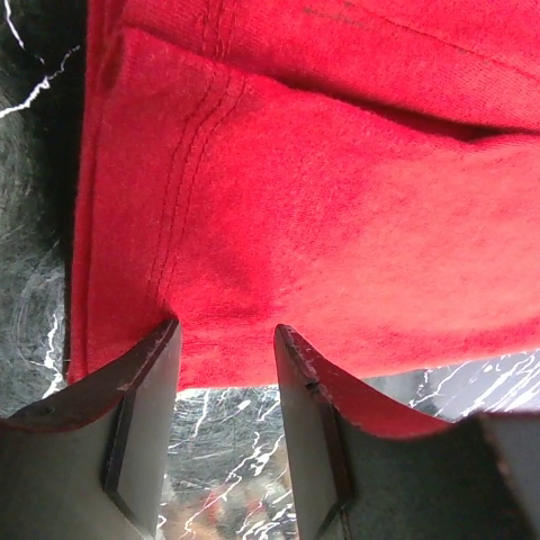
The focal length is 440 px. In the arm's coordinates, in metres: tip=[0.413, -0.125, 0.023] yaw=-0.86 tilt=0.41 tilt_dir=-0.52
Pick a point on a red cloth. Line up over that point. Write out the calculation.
Red cloth: at (361, 174)
Spot straight below the gripper: (220, 319)
Error right in the image ≈ 0.043 m
Error up in the image ≈ 0.050 m
Image right, in the arm's axes = (cos(yaw), sin(yaw)) = (cos(-0.86), sin(-0.86)) = (0.652, -0.758)
Image up, in the arm's axes = (-sin(yaw), cos(yaw)) = (0.758, 0.652)
Move = error right × image right + error up × image up = 0.043 × (0.652, -0.758) + 0.050 × (0.758, 0.652) = (0.066, 0.000) m
Target = tip + move = (0.413, -0.125) + (0.066, 0.000) = (0.479, -0.125) m
Distance to move = √(0.066² + 0.000²) = 0.066 m
Lined up already (within 0.02 m)? 0.066 ≥ 0.02, so no
